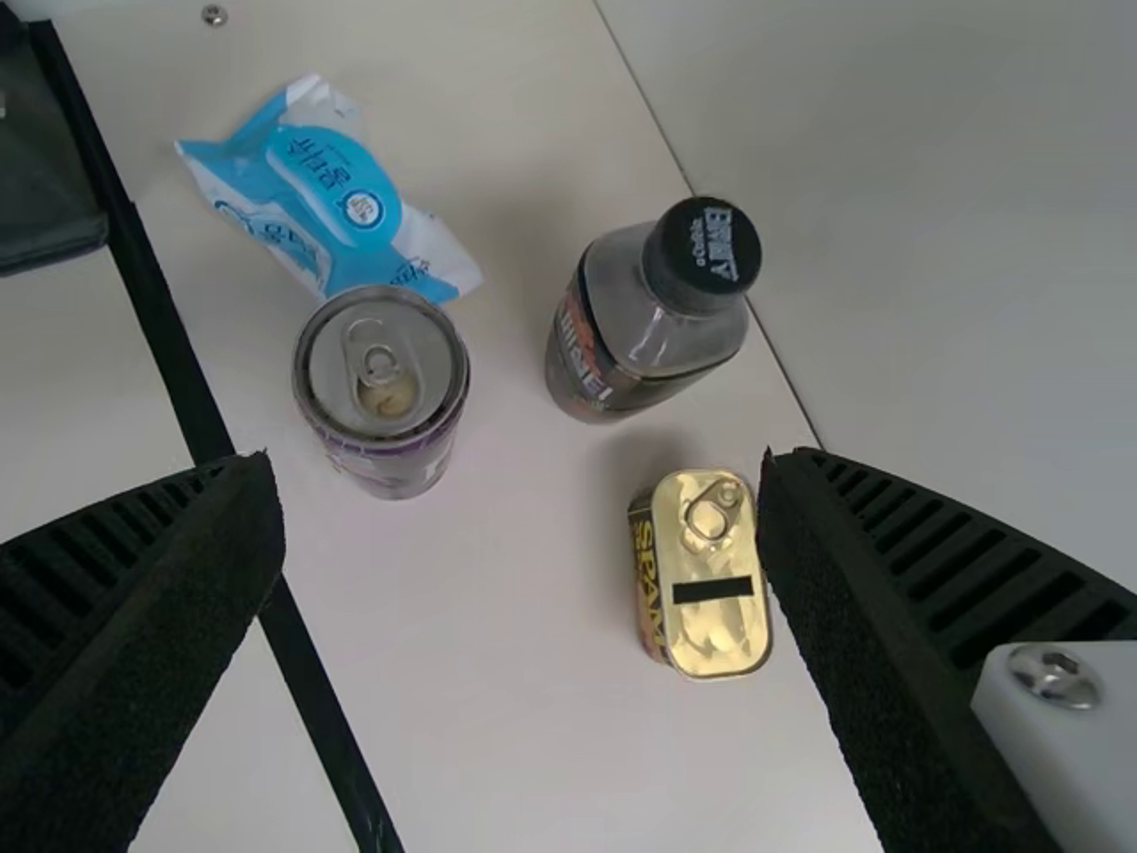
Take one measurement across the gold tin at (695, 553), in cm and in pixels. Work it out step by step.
Physical size ~ 9.4 cm
Edges: (686, 471), (710, 677)
Size in pixels = sqrt((710 - 686)**2 + (677 - 471)**2) = 207 px
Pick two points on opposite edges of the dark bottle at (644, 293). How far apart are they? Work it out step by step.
Physical size ~ 6.8 cm
Edges: (618, 231), (685, 386)
Size in pixels = sqrt((685 - 618)**2 + (386 - 231)**2) = 169 px
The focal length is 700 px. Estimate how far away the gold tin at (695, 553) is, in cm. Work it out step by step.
Depth = focal length * physical size / size in pixels = 700 * 9.4 / 207 = 31.8 cm
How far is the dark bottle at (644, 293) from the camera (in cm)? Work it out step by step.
Depth = focal length * physical size / size in pixels = 700 * 6.8 / 169 = 28.2 cm
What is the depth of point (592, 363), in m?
0.29
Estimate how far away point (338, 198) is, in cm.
31.6
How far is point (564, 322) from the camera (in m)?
0.31
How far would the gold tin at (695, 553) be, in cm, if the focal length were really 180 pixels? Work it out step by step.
Depth = focal length * physical size / size in pixels = 180 * 9.4 / 207 = 8.2 cm
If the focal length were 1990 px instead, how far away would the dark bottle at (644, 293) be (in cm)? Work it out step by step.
Depth = focal length * physical size / size in pixels = 1990 * 6.8 / 169 = 80.1 cm
